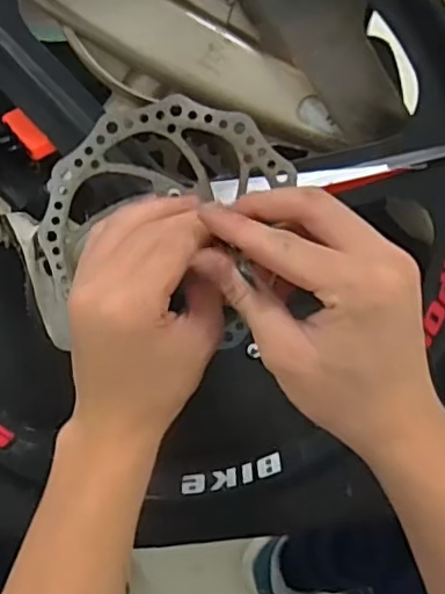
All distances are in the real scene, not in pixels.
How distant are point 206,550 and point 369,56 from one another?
715mm

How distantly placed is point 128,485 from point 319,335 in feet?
0.40

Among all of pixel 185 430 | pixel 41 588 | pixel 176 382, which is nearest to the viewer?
pixel 41 588

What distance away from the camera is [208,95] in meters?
0.46

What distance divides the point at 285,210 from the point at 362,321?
0.06 m

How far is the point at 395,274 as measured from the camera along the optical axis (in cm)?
28.5

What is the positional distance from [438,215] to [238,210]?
0.634ft

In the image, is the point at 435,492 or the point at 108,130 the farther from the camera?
the point at 108,130

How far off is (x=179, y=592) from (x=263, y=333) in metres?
0.71

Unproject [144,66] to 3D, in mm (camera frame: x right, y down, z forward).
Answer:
(-56, -164, 459)

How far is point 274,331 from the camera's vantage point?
0.30 m

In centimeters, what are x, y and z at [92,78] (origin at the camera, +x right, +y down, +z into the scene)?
(-9.5, -15.9, 46.6)

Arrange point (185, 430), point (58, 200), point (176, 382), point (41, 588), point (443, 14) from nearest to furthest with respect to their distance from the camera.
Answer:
point (41, 588) < point (176, 382) < point (58, 200) < point (443, 14) < point (185, 430)

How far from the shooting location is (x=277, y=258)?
0.967ft

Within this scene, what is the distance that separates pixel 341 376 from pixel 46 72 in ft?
0.85

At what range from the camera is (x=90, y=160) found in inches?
14.41

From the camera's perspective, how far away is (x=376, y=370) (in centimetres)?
29.0

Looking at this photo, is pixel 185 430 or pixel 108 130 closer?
pixel 108 130

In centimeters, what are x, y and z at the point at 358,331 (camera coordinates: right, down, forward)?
(5.5, 1.4, 28.2)

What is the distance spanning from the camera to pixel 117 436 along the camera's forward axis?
0.32 metres

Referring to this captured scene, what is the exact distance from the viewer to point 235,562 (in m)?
0.94

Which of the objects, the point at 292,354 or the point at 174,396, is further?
the point at 174,396

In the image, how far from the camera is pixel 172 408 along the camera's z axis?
1.110ft
